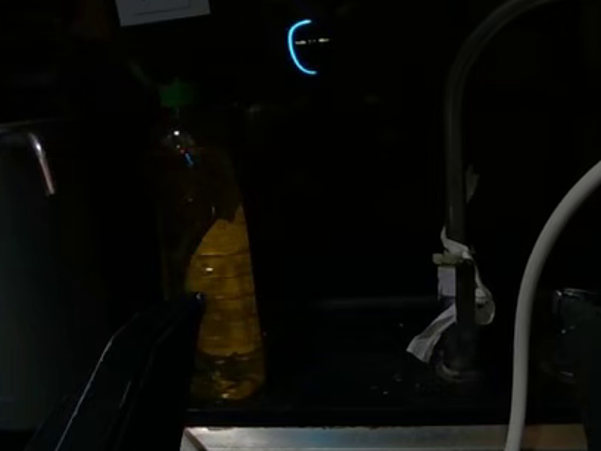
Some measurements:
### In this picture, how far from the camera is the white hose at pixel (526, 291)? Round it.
Approx. 40 cm

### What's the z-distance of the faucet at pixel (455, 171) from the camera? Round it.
Approx. 44 cm

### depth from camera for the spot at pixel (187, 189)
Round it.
Approx. 46 cm

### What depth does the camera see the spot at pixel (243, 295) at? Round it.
Approx. 49 cm

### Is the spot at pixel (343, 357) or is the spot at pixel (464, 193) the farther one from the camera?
The spot at pixel (343, 357)

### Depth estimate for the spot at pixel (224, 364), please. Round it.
Approx. 50 cm

